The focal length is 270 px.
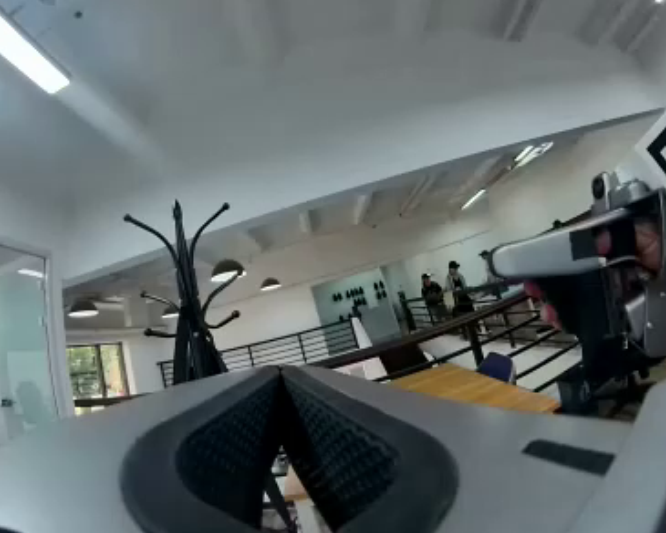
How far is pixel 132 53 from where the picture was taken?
5.080 ft

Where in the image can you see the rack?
(179, 294)

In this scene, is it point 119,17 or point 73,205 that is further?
point 73,205

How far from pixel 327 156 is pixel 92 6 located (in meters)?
2.281

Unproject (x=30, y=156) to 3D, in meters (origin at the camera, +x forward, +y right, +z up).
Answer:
(1.525, -2.861, 0.999)

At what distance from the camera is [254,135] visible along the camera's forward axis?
7.165 feet

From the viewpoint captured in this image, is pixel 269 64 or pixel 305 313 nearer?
pixel 269 64

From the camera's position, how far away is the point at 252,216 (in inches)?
80.62

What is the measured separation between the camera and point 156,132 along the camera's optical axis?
85.61 inches

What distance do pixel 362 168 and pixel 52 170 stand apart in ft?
10.220

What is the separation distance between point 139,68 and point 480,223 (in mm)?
7556

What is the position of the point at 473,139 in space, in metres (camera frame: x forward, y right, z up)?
(2.202, 1.271, 1.070)

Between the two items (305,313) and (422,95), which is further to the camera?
(305,313)

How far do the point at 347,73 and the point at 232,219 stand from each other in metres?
1.803

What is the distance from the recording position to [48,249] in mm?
1738

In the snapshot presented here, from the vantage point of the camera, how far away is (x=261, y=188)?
2089 millimetres

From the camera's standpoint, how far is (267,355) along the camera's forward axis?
7.164 metres

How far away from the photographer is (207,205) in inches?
81.25
